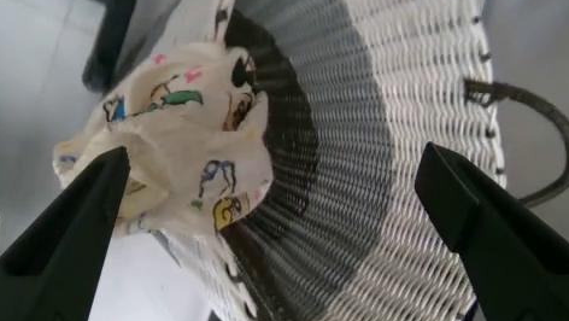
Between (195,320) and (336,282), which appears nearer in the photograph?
(336,282)

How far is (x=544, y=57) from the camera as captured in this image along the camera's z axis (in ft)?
3.28

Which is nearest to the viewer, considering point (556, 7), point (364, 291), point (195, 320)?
point (364, 291)

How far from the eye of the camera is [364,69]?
1.616 ft

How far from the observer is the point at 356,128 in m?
0.56

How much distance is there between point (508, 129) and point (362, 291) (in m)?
0.73

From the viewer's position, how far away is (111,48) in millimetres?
587

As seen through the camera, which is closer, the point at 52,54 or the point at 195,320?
the point at 52,54

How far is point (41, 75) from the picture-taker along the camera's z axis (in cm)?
55.4

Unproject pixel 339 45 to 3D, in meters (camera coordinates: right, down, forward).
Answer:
(0.067, -0.144, 0.498)

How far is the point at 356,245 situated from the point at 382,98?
20.6cm

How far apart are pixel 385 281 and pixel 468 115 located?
0.737 ft

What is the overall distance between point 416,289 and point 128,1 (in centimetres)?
57.9

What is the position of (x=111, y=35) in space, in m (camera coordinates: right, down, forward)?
(-0.270, -0.196, 0.586)

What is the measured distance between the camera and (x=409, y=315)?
460 millimetres

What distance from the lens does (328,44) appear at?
51.0 centimetres

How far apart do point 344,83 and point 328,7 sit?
105 mm

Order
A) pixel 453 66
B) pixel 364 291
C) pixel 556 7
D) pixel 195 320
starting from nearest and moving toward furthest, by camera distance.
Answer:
pixel 453 66 → pixel 364 291 → pixel 195 320 → pixel 556 7

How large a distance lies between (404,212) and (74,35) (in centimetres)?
54.5

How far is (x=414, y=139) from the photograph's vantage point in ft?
1.61

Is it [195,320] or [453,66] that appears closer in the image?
[453,66]

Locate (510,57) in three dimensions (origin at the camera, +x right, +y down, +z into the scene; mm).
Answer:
(573, -263, 1053)

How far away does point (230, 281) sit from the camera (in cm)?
24.6
